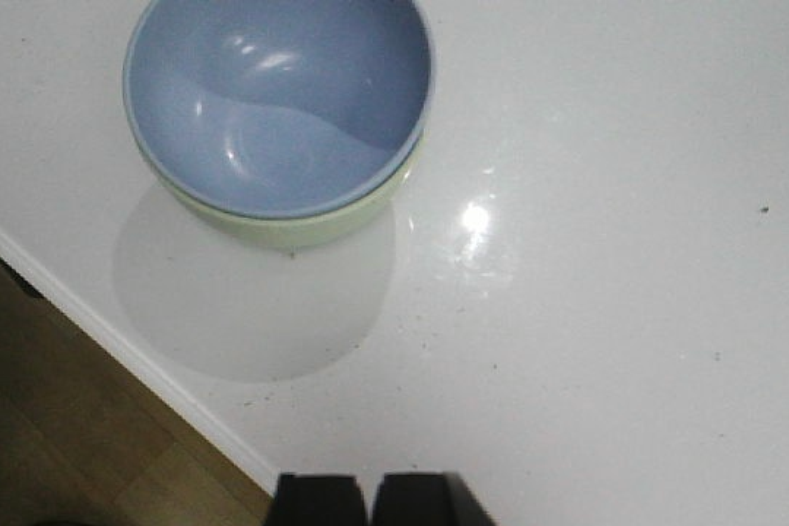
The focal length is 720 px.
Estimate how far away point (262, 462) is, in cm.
31.8
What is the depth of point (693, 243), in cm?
36.8
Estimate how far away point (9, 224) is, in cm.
36.3
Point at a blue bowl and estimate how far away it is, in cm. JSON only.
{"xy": [275, 108], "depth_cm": 37.5}
